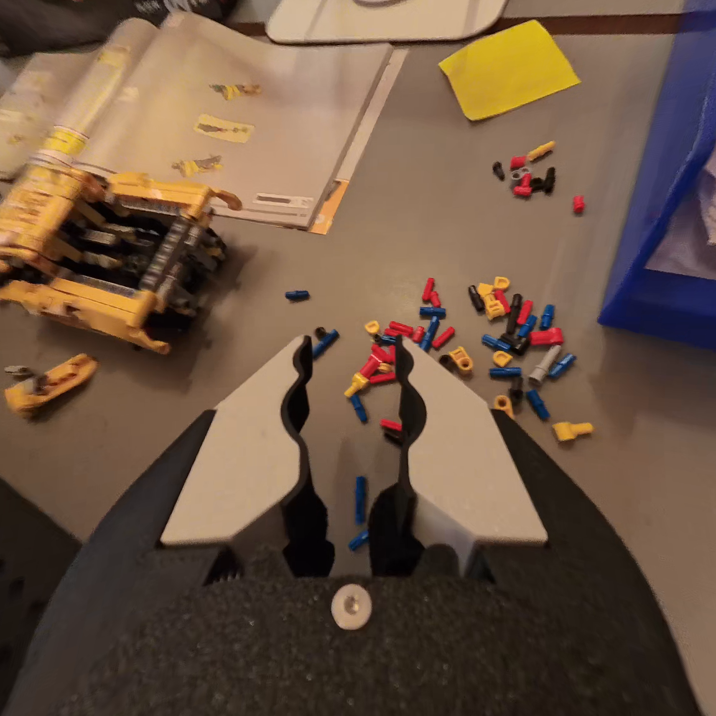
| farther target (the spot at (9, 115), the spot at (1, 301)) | the spot at (9, 115) |
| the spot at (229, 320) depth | 24 cm |
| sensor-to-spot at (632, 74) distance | 24 cm |
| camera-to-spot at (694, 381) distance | 16 cm |
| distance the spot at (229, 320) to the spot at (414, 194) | 16 cm |
